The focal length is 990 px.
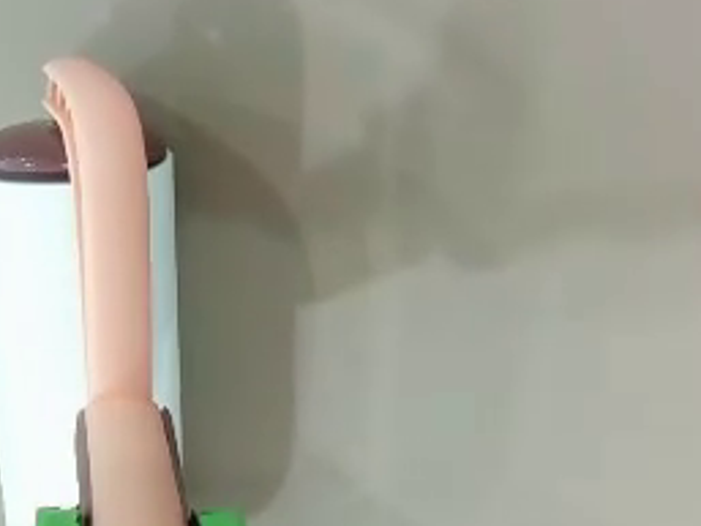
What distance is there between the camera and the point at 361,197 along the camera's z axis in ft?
0.691

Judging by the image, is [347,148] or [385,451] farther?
[385,451]

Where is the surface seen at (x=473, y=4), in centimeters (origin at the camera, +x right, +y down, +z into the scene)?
(2.5, -5.0, 18.9)

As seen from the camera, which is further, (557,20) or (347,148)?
(347,148)

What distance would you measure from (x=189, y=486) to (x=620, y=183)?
0.134 metres

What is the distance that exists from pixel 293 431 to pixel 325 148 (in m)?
0.071

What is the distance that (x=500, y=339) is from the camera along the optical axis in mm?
211

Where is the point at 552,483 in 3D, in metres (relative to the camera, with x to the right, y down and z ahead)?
(0.047, 0.049, 0.218)

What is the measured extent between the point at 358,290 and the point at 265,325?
0.025 metres

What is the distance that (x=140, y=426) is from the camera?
17.0cm

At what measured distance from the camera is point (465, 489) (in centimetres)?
22.6

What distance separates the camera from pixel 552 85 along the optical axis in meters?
0.190

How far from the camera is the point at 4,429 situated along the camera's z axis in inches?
8.30

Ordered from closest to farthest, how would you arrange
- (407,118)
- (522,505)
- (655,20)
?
(655,20)
(407,118)
(522,505)

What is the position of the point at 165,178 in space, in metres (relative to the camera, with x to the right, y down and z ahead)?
(-0.038, -0.018, 0.201)

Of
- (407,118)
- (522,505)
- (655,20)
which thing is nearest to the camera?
(655,20)

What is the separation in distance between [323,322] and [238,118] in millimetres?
49

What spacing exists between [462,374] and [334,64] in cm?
7.2

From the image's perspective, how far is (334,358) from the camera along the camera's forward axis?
0.225m

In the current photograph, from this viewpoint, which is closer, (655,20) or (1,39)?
(655,20)

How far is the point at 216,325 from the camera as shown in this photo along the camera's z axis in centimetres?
23.2

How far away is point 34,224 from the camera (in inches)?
7.46
